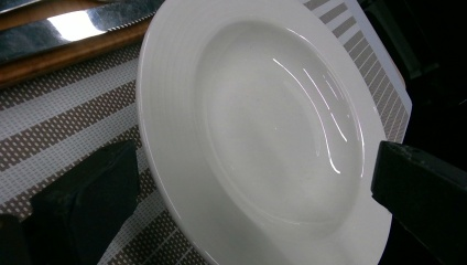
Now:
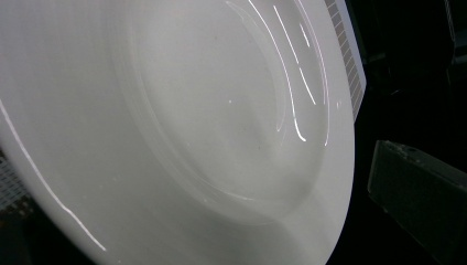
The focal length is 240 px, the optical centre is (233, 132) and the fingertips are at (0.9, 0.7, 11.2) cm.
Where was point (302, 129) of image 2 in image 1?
[336, 163]
